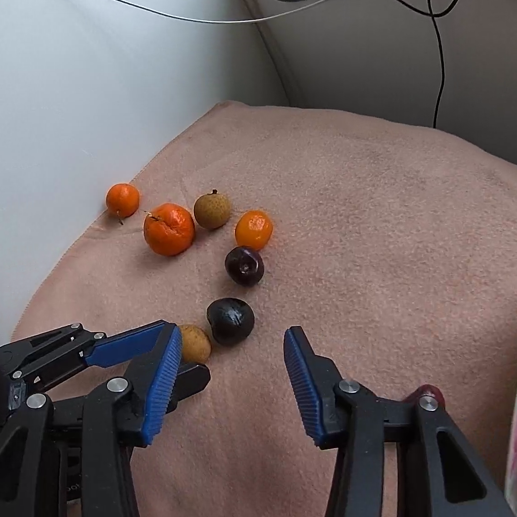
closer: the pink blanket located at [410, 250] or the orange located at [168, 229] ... The pink blanket
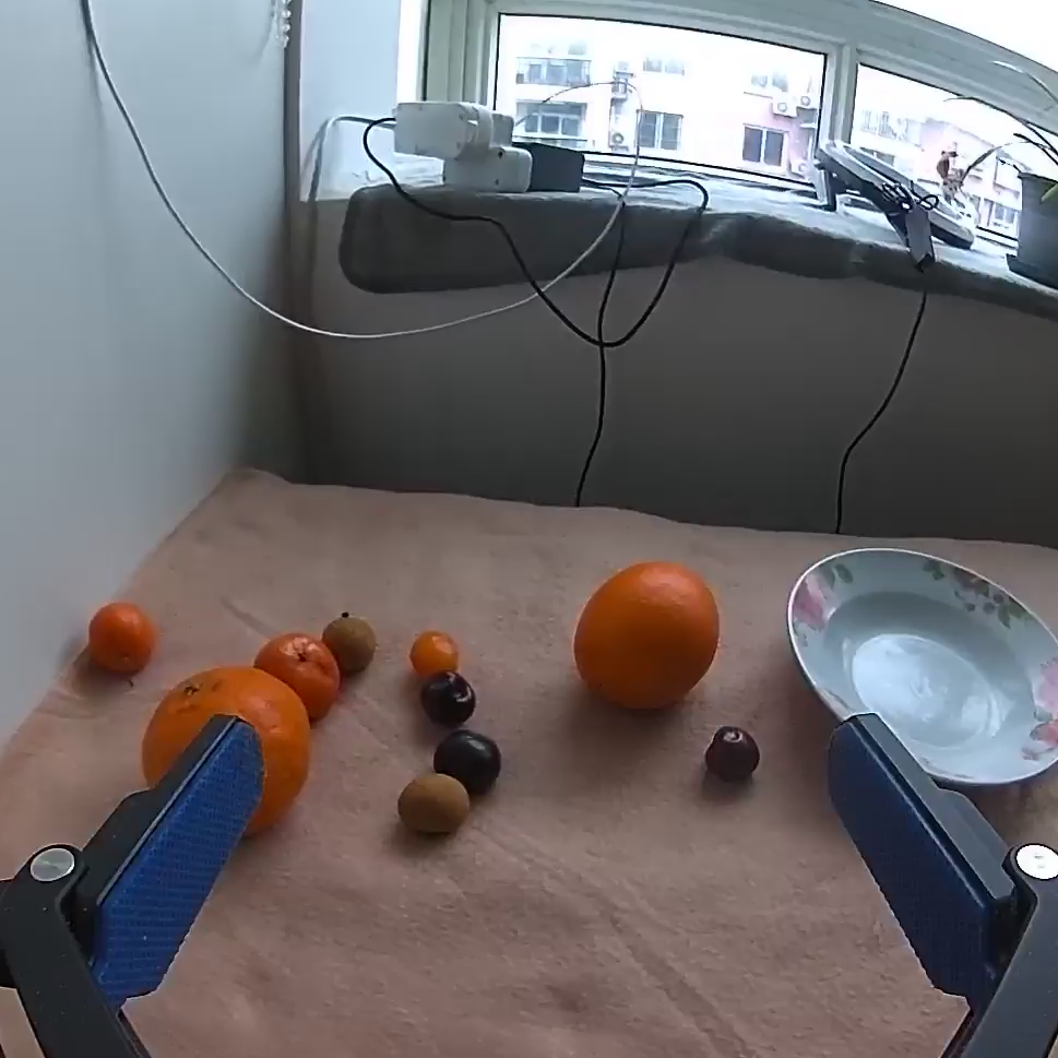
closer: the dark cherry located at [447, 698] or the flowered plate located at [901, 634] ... The dark cherry
